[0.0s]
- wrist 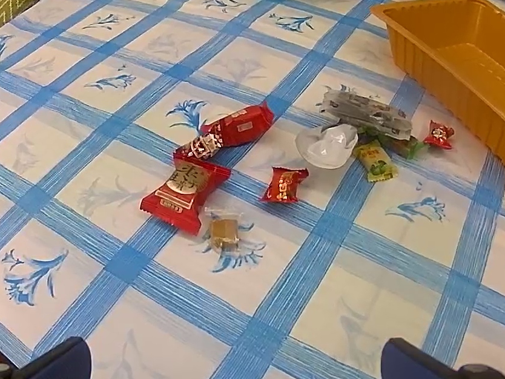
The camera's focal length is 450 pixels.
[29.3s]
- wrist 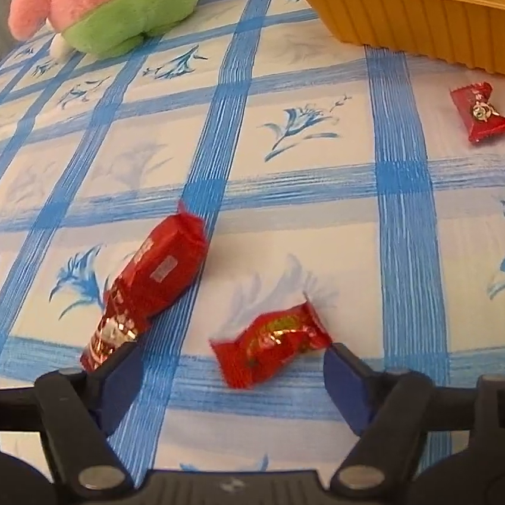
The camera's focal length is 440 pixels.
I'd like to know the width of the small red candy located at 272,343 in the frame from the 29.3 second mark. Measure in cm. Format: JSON {"value_cm": 2.2}
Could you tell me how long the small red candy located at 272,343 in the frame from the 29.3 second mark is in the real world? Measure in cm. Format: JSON {"value_cm": 4.5}
